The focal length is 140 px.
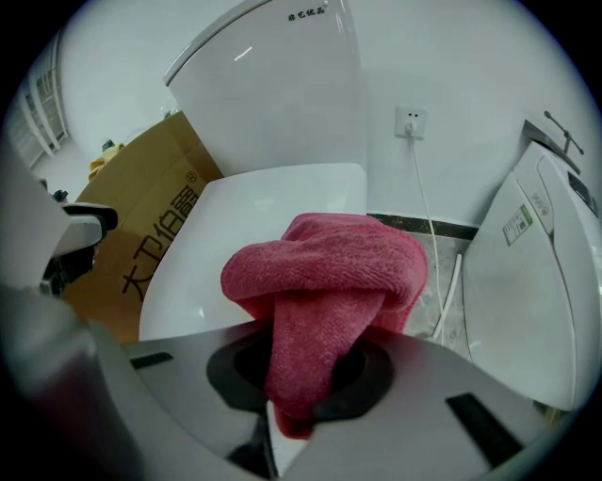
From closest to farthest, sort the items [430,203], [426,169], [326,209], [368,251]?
[368,251] → [326,209] → [426,169] → [430,203]

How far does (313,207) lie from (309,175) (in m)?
0.063

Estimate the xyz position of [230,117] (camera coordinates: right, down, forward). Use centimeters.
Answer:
(-13.2, -23.2, 20.1)

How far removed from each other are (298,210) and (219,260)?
0.404 ft

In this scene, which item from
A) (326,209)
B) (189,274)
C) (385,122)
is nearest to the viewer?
(326,209)

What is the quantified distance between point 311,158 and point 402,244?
0.239m

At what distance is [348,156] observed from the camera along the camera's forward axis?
0.219 metres

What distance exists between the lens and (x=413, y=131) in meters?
0.267

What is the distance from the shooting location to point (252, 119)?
20.0 cm

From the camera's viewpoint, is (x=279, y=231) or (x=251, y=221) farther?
(x=251, y=221)

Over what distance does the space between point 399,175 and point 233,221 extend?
505mm

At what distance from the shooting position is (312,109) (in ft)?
0.555

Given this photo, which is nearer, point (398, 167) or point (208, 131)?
point (208, 131)

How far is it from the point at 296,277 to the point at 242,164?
331mm

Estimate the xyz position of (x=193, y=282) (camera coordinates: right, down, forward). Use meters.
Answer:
(-0.156, 0.061, 0.173)

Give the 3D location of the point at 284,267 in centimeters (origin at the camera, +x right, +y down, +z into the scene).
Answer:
(-0.8, 1.3, 6.9)

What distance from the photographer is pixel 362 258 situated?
0.199 ft

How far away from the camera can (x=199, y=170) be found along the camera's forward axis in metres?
0.365

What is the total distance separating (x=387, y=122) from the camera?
0.278 metres

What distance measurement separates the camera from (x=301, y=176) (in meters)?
0.201

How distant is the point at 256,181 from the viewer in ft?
0.765

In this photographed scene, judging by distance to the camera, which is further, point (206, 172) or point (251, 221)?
point (206, 172)
